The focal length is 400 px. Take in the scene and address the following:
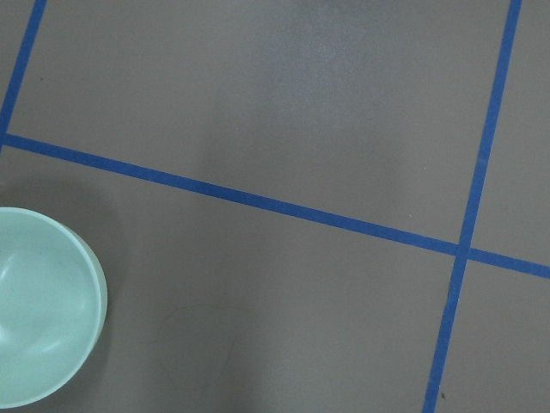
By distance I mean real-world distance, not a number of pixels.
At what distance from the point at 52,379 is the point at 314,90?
0.974 feet

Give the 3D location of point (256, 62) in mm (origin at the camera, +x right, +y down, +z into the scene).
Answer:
(-16, -122, 338)

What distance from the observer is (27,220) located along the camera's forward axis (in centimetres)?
28.1

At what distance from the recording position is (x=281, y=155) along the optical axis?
334 millimetres

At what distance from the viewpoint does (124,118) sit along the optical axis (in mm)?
334

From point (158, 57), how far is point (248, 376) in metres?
0.277

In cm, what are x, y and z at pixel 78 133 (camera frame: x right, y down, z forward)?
(-16.5, -6.0, 33.3)

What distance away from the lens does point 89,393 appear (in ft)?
1.053

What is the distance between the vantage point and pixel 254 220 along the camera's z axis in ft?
1.085

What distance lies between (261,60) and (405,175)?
0.156 metres

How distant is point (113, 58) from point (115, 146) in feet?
0.250

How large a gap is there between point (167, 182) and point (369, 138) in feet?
0.571

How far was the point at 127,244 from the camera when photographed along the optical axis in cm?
32.8

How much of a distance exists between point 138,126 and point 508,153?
314 mm

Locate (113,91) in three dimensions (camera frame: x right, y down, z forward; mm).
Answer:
(-136, -96, 335)

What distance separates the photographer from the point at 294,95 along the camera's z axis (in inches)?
13.27

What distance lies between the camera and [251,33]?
1.114ft

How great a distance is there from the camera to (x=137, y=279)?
327 mm
